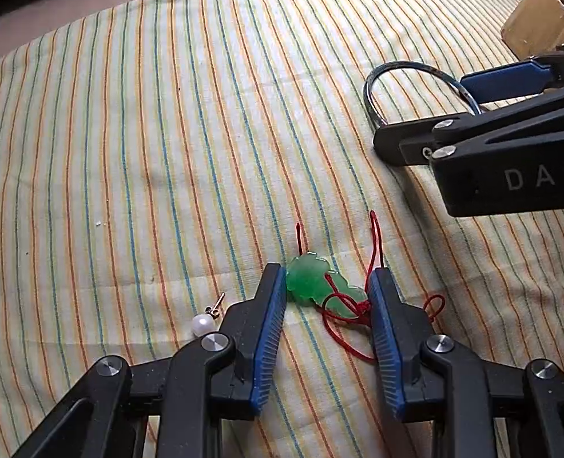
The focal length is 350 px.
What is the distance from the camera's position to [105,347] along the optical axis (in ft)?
0.362

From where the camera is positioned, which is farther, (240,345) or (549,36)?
(549,36)

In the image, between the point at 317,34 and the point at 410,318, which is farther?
the point at 317,34

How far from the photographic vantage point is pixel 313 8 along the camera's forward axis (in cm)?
18.3

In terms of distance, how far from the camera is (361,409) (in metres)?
0.110

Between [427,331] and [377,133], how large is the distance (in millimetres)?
92

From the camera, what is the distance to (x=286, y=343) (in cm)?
11.7

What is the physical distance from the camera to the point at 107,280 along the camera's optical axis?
0.390ft

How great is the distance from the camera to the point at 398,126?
133 mm

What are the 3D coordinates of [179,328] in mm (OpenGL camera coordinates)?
(-36, -35, -116)

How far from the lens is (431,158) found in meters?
0.088

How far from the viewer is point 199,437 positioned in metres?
0.057

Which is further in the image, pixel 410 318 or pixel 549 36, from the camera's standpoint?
pixel 549 36

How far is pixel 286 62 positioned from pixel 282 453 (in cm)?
17.1

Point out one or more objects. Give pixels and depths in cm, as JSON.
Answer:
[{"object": "pearl stud", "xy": [203, 323], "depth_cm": 11.4}, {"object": "pendant", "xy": [313, 281], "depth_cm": 12.3}]

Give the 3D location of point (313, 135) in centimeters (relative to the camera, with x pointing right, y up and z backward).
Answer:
(1.3, 4.0, -14.8)

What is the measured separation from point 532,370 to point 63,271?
0.153m

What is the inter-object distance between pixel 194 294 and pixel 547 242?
16.3 centimetres
